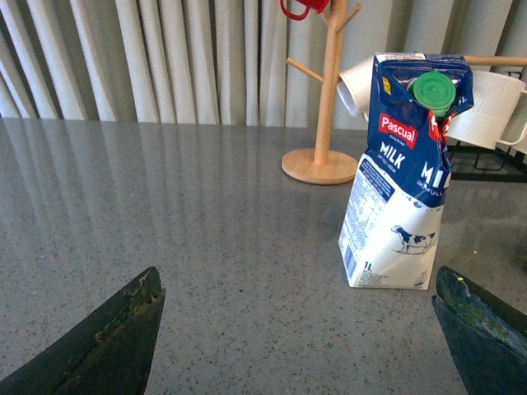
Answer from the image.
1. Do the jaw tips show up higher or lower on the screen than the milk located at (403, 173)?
The jaw tips are lower in the image.
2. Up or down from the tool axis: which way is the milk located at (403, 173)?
Go down.
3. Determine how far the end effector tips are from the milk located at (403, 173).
The milk located at (403, 173) is 18.5 cm away.
